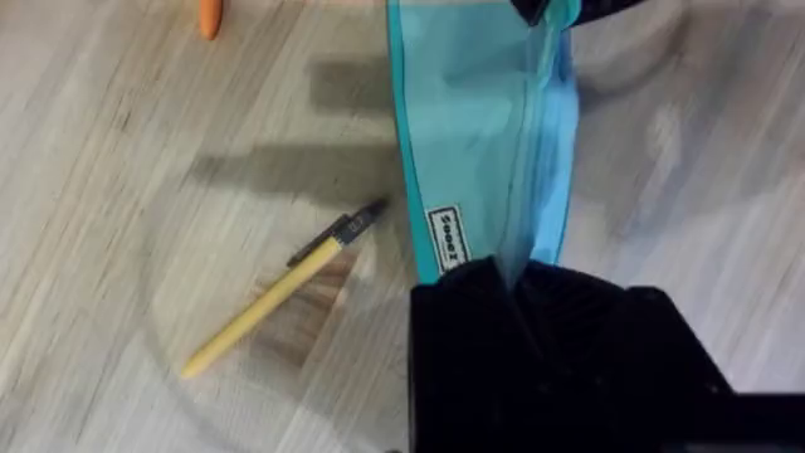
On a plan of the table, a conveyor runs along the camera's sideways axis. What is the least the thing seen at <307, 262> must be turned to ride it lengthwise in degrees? 41°
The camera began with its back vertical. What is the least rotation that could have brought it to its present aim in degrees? 84°
